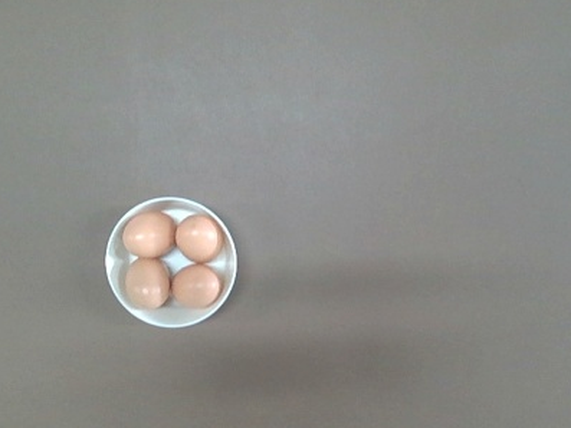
1. After exchanging the two side halves of this picture, would the right half contain the orange-brown egg located at (145,276)?
yes
2. Which is more likely to get stuck when fed through a small hole, the orange-brown egg located at (145,276) or the bowl located at (171,313)?
the bowl
3. Would placing the orange-brown egg located at (145,276) require less free space than placing the bowl located at (171,313)?
yes
